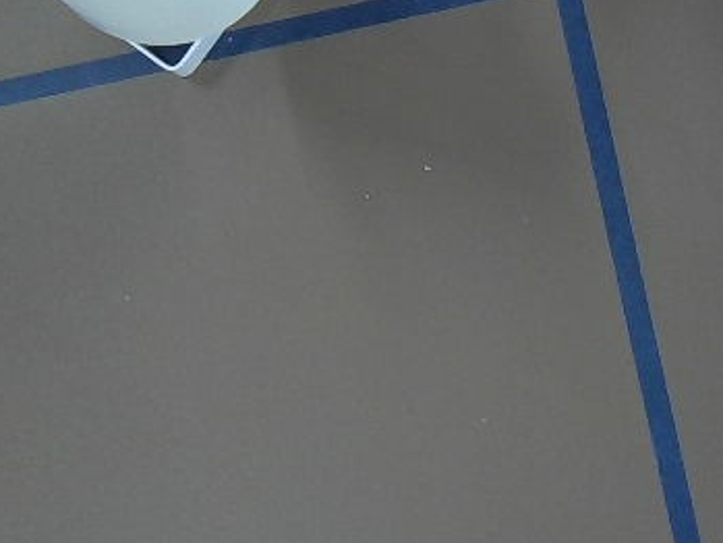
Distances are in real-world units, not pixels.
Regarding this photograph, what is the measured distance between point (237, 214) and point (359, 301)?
0.192ft

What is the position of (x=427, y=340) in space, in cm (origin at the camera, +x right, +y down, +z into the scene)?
(2.6, 2.7, 37.4)

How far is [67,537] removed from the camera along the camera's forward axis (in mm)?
396

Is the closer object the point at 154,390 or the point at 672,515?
the point at 672,515

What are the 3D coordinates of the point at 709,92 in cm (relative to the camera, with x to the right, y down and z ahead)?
(13.3, -6.9, 35.6)

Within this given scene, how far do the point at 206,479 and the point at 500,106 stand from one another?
184 millimetres

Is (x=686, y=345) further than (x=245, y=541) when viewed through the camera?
No

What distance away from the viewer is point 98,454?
39.3 cm

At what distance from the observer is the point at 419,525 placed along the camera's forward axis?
37.7 cm

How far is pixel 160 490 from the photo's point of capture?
390mm

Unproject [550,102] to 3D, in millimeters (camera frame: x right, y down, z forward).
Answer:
(72, -65, 364)

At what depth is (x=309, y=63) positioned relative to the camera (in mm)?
376

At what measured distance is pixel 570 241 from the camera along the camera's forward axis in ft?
1.198

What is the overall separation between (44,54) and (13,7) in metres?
0.023

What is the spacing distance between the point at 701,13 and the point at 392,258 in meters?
0.152

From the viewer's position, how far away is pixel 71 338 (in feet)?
1.287

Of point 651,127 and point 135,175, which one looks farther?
point 135,175

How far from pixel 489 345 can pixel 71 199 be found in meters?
0.173

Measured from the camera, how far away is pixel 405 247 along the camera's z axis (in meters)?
0.374

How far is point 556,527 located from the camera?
370 millimetres

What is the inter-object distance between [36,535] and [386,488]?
0.138 m
